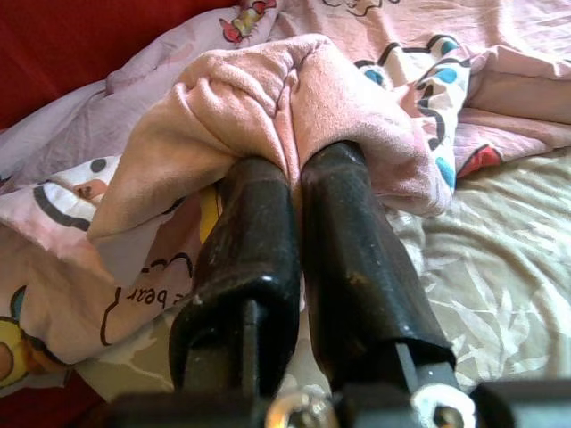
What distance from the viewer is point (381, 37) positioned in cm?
50.9

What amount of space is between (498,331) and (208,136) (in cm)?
34.4

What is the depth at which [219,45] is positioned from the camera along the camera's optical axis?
1.682 feet

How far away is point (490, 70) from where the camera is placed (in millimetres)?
392

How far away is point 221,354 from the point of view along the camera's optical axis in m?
0.072

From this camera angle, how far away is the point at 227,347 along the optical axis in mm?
73

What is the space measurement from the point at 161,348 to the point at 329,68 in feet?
1.066

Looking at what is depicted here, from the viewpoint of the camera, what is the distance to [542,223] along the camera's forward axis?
370 mm

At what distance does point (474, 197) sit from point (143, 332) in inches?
14.82

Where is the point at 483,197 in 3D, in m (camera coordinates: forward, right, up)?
(0.390, 0.223, 0.015)

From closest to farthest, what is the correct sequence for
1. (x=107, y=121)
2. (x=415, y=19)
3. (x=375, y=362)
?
(x=375, y=362)
(x=107, y=121)
(x=415, y=19)

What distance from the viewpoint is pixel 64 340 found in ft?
1.071

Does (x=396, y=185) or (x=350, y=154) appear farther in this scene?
(x=396, y=185)

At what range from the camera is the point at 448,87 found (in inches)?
14.36

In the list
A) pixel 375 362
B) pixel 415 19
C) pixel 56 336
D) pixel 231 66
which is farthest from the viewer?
pixel 415 19

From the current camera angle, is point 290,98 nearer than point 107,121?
Yes

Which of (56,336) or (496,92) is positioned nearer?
(56,336)

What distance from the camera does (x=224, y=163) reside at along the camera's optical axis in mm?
92

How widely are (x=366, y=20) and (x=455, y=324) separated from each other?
44.7cm

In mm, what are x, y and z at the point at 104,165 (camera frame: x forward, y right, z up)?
(352, -177, 45)

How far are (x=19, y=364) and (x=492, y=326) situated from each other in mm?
439

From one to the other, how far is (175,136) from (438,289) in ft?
1.060

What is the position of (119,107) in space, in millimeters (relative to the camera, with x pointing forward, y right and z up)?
(408, -187, 120)
